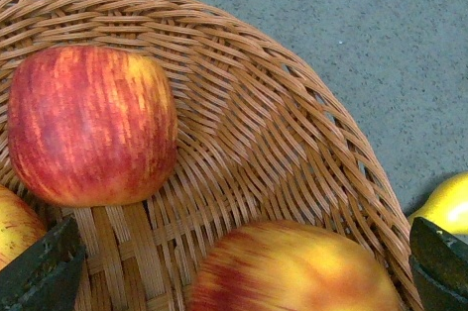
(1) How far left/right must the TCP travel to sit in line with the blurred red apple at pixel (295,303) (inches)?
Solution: right: 0.8 in
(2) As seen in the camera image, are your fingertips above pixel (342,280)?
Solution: yes
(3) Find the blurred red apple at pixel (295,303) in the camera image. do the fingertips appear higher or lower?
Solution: higher
